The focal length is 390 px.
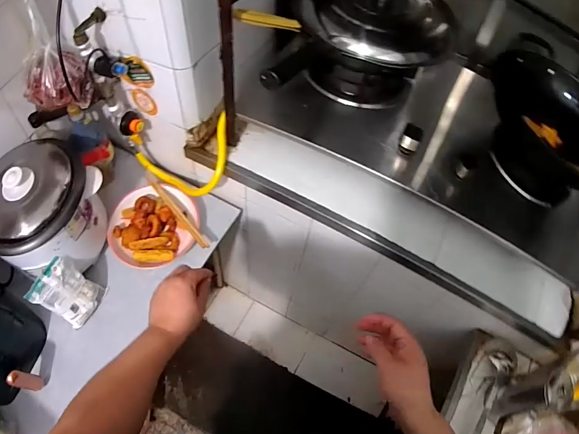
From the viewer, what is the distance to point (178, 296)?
1.581ft

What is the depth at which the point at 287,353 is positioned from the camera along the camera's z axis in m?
1.311

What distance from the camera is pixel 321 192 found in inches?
28.89

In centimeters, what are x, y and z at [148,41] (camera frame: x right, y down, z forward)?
(-22.6, -29.6, 56.0)

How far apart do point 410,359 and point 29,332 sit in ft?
2.332

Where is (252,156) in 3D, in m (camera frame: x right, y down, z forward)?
(-0.072, -0.120, 0.752)

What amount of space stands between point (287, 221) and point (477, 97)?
1.683ft

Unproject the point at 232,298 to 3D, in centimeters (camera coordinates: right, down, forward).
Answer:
(-21.2, 30.3, 139.5)

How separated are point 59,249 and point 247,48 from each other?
52.7 cm

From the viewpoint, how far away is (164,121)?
0.735 metres

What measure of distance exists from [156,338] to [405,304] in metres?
0.628

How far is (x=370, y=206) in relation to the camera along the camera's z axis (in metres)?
0.725

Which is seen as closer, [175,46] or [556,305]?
[175,46]

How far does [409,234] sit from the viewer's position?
70.4 centimetres

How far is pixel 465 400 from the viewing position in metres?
0.674

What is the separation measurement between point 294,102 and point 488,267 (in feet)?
1.829

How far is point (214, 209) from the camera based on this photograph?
33.63 inches

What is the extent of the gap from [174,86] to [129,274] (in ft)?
1.289

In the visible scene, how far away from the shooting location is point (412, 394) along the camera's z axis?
1.220 feet
